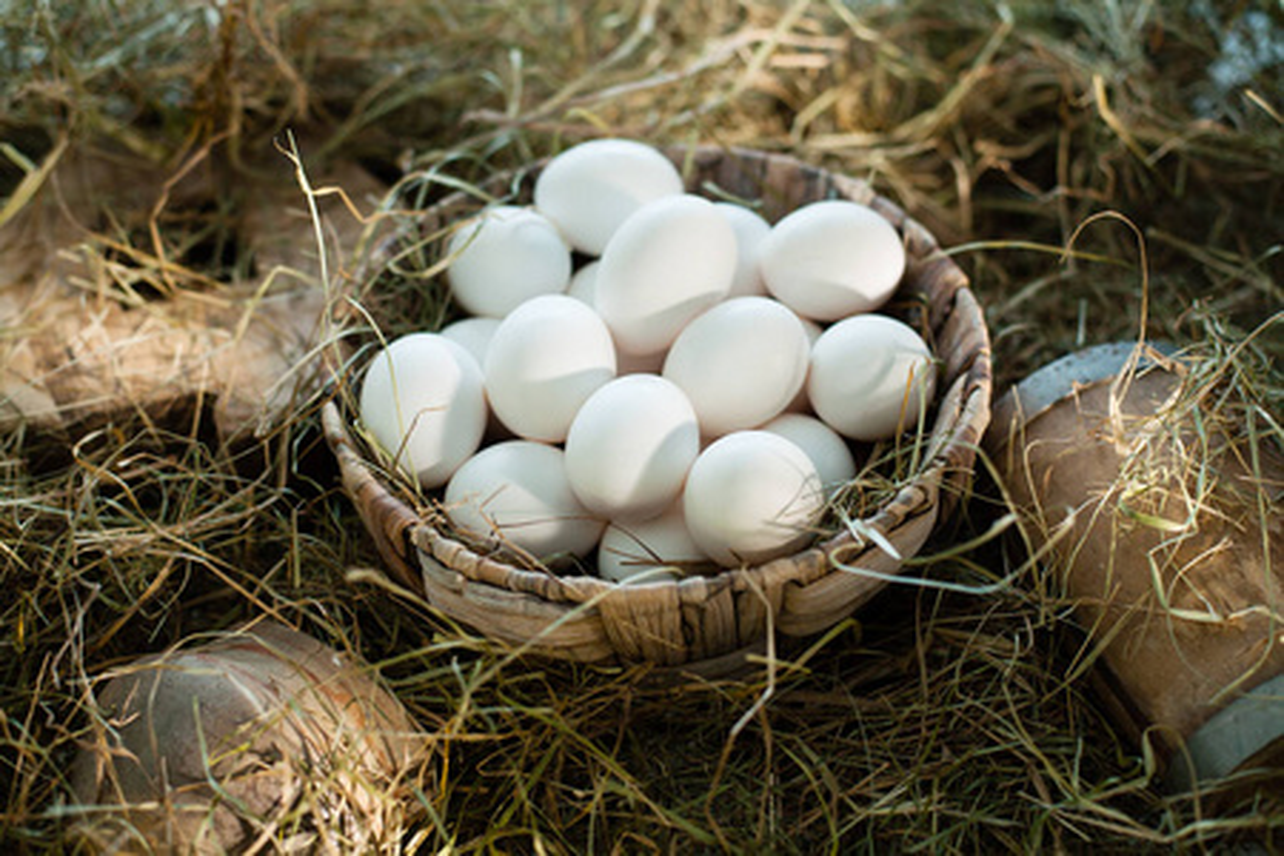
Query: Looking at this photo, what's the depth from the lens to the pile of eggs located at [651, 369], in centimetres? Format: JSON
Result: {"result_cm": 63.1}
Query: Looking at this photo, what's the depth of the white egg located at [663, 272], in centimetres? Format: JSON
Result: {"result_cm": 59.6}
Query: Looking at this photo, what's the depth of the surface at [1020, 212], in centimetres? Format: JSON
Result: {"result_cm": 79.3}
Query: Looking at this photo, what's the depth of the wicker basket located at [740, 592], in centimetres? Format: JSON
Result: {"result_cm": 53.7}
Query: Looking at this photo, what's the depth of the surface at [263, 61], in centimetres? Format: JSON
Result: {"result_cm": 77.3}
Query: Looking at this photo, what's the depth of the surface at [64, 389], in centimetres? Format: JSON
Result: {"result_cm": 66.6}
